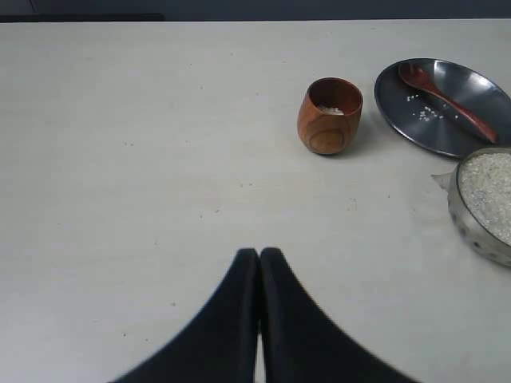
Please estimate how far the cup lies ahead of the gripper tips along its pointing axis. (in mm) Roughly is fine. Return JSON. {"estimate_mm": 344}
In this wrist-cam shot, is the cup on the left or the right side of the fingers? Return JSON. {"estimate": "right"}
